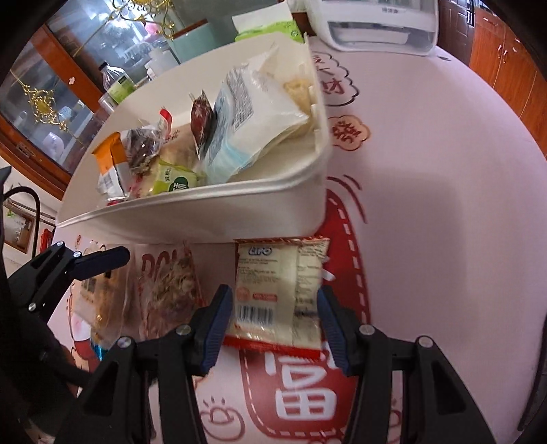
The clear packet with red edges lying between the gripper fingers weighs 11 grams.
Question: The printed tablecloth near (444, 205) — depth?
Answer: roughly 13.3 centimetres

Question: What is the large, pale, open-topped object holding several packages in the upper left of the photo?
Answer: A storage bin

Question: pixel (124, 264) or pixel (416, 126) nearer to camera
Answer: pixel (124, 264)

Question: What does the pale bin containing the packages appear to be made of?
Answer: Plastic

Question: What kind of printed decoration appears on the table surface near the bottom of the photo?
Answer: Red and white floral designs

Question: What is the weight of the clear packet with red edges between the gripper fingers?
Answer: 11 grams

